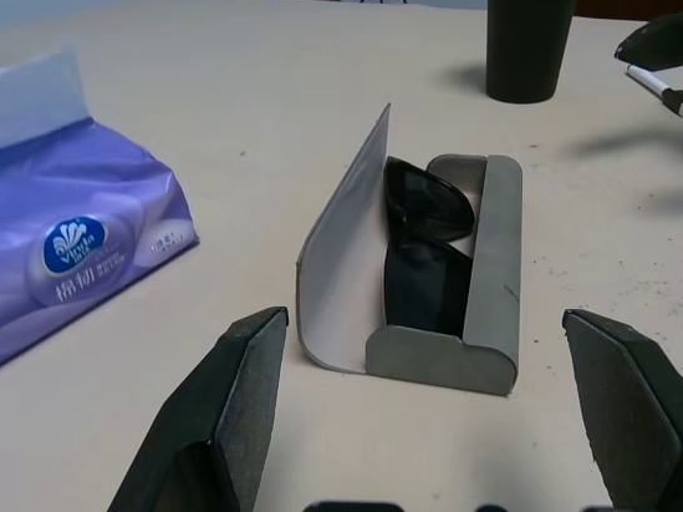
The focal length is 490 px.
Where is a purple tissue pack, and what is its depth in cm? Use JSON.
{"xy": [69, 241], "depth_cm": 20.6}
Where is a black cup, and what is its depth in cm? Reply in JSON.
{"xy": [528, 37], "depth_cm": 37.6}
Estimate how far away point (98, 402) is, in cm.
18.9
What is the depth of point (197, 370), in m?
0.092
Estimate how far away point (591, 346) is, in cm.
10.5
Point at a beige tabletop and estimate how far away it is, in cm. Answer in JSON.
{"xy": [230, 111], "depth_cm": 43.1}
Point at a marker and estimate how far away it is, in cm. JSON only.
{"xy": [663, 90], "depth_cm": 40.2}
